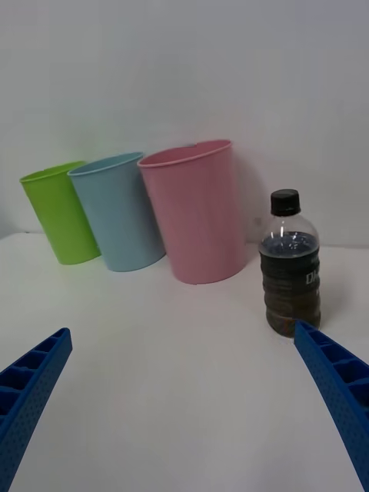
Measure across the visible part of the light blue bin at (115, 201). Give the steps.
Real span ≈ 26.2 cm
Edges: (104, 159), (131, 269)
Span in the image = sqrt((131 - 104)^2 + (269 - 159)^2) = 113 px
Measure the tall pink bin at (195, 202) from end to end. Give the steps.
Real span ≈ 26.2 cm
Edges: (183, 147), (211, 281)
Span in the image = sqrt((211 - 183)^2 + (281 - 147)^2) = 137 px
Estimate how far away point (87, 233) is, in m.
0.724
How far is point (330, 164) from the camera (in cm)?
49.7
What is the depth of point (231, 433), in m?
0.289
